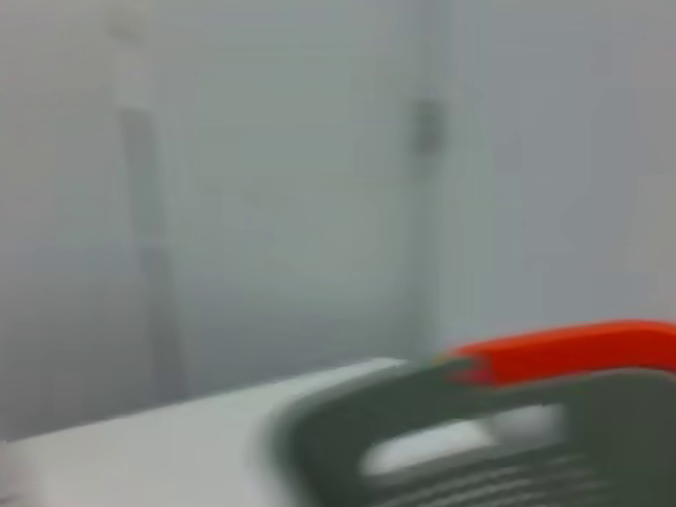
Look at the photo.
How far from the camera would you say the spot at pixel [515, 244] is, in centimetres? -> 74.0 cm
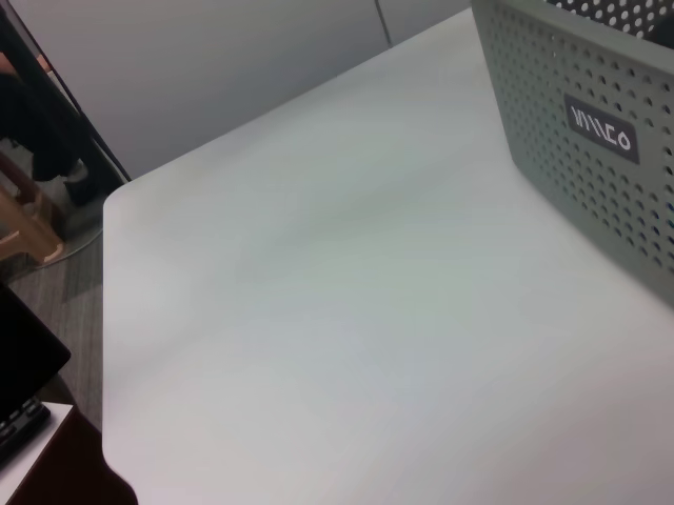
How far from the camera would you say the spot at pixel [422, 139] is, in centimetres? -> 55.9 cm
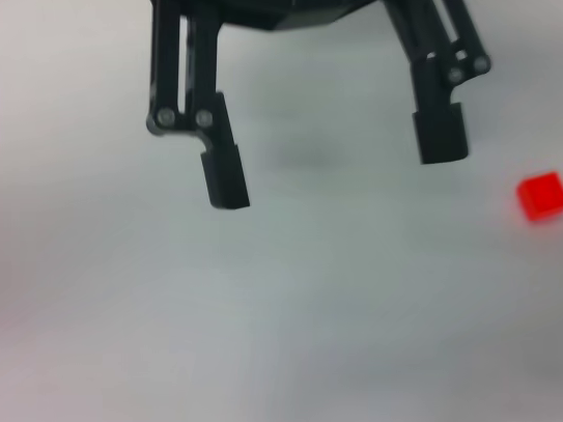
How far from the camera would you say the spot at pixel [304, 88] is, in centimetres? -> 30.0 cm
